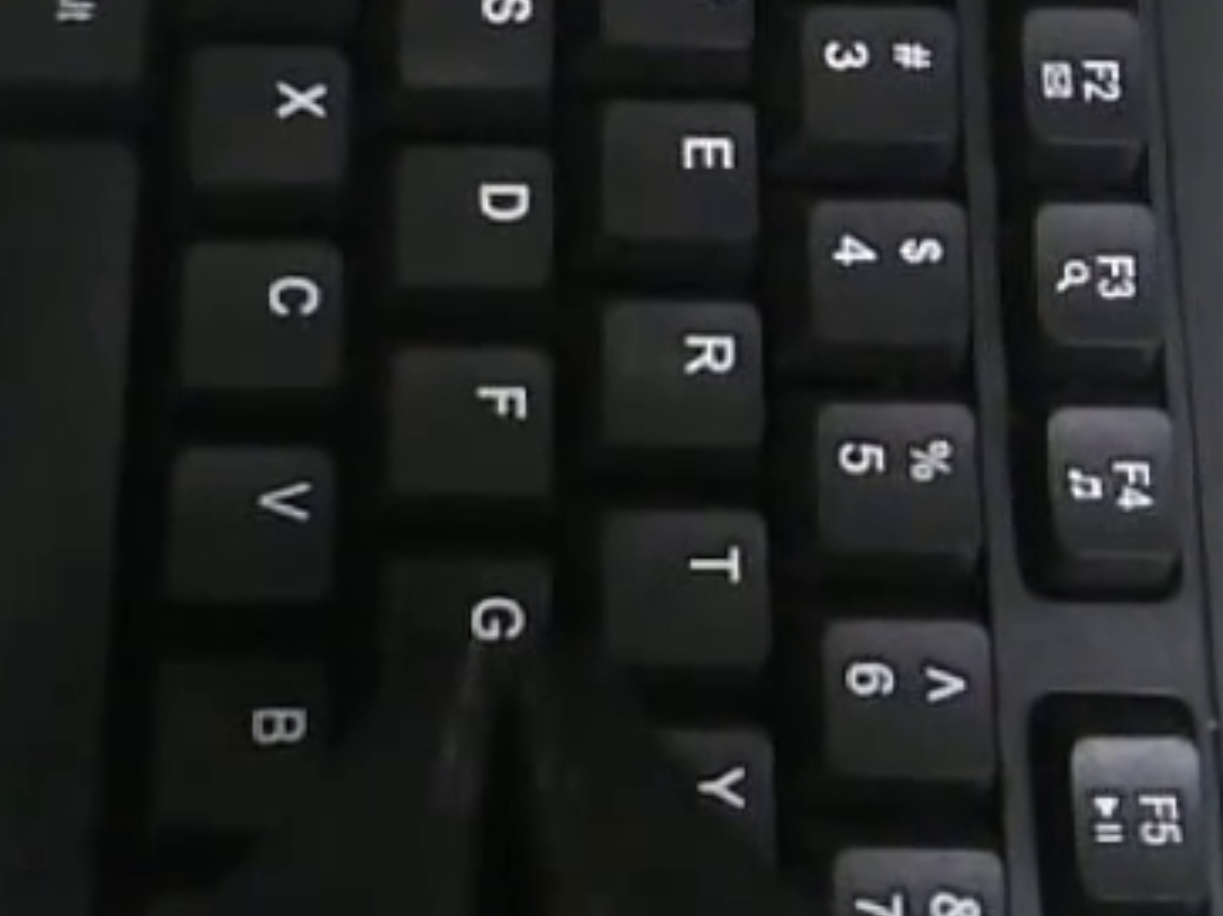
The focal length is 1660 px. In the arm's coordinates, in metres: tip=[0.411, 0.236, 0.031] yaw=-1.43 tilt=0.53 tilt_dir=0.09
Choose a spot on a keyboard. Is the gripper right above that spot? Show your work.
Keyboard: pixel (469, 136)
Spot straight below the gripper: (483, 808)
Offset right in the picture: about -0.001 m
Offset up in the picture: about 0.061 m
Picture right, in the arm's axes = (cos(yaw), sin(yaw)) = (cos(-1.43), sin(-1.43)) = (0.140, -0.990)
Picture up, in the arm's axes = (-sin(yaw), cos(yaw)) = (0.990, 0.140)
Move = offset right * picture right + offset up * picture up = -0.001 * (0.140, -0.990) + 0.061 * (0.990, 0.140) = (0.060, 0.010) m
New position = tip + move = (0.411, 0.236) + (0.060, 0.010) = (0.471, 0.246) m
Length of the move = sqrt(0.060^2 + 0.010^2) = 0.061 m
Lined up (within 0.02 m)? 0.061 >= 0.02, so no
